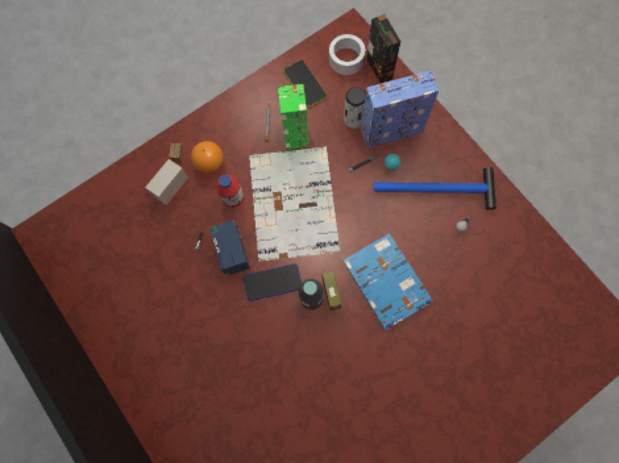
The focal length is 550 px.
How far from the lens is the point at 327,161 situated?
149.3 centimetres

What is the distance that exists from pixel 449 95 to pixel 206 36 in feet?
3.482

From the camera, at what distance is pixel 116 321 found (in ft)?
4.564

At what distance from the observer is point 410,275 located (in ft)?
4.555

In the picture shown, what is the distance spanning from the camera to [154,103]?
2.287m

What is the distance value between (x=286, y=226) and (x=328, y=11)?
1.340 metres

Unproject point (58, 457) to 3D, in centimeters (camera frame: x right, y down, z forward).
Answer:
(-86.2, 77.7, 192.6)

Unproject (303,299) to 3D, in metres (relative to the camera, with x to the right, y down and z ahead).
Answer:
(-0.013, 0.157, 1.282)

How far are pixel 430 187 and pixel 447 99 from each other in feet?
3.141

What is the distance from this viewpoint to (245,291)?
1.396 meters

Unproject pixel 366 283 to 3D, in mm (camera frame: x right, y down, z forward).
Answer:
(144, 130, 1386)

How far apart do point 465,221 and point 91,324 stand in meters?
0.979

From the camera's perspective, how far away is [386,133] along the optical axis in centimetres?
144.1

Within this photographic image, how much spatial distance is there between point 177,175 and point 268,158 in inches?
9.66

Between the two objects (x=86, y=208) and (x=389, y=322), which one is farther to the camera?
(x=86, y=208)

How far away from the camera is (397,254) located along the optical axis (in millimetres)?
1404

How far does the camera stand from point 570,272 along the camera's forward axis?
1393 mm

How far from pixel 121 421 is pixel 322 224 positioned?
0.672m

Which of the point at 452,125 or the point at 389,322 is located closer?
the point at 389,322

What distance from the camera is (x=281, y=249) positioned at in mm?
1430
